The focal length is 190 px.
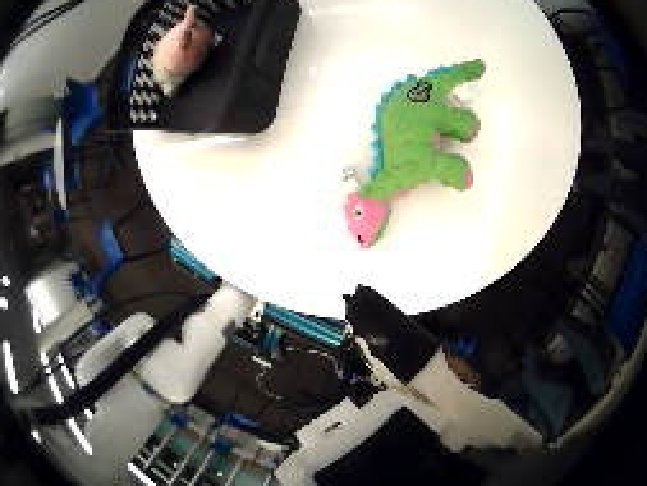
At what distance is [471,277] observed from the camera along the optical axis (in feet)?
0.966

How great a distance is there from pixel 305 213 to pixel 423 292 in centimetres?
25.2

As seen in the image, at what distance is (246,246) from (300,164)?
0.647 ft

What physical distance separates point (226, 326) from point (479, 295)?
1.452 metres

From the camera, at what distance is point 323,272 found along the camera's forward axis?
356mm

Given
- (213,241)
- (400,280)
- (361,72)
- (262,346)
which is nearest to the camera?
(361,72)

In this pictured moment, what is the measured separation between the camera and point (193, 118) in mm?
288

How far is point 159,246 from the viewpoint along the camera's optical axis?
1.649 m

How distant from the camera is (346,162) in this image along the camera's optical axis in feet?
0.900

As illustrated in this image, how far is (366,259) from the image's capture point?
326 millimetres

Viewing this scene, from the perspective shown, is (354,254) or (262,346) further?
(262,346)

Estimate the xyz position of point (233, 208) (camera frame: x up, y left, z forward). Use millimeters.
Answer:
(65, 173, 347)

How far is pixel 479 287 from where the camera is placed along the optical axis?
0.298 meters

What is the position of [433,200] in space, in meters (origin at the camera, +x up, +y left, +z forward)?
(0.061, -0.167, 0.266)

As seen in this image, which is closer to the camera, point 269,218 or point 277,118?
point 277,118

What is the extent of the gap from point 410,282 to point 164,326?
0.469 m

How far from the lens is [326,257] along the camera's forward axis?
0.343 m

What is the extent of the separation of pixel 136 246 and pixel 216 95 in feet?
8.707

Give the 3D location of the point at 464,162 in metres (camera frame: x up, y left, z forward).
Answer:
(0.089, -0.164, 0.182)

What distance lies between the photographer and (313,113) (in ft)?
0.839

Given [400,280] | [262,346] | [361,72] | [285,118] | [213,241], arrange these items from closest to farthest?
[361,72] → [285,118] → [400,280] → [213,241] → [262,346]

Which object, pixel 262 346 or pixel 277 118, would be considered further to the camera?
pixel 262 346

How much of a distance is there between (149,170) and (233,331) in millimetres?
459
